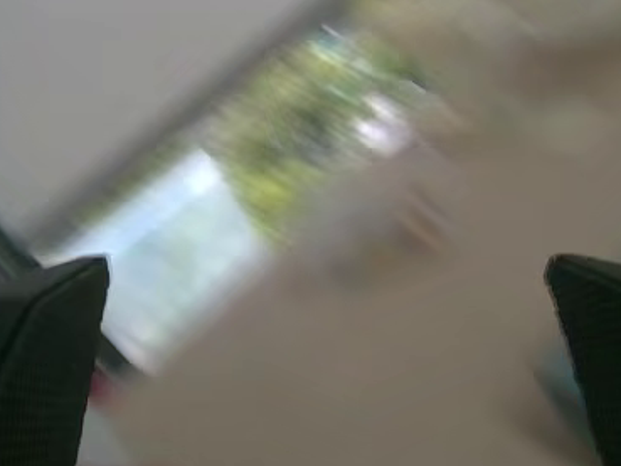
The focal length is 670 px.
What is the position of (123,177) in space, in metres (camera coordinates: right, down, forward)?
(-0.212, -0.063, 0.739)

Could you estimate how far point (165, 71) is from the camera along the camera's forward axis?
0.725m

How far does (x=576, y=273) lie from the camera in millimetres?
100

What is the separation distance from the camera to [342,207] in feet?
1.455

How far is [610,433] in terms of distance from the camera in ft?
0.296

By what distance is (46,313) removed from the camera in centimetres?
7.6

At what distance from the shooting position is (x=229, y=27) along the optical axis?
2.455 feet

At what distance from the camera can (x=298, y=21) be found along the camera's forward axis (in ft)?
2.534

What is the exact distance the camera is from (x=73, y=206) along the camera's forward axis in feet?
2.321

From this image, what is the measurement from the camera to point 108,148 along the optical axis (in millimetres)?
713
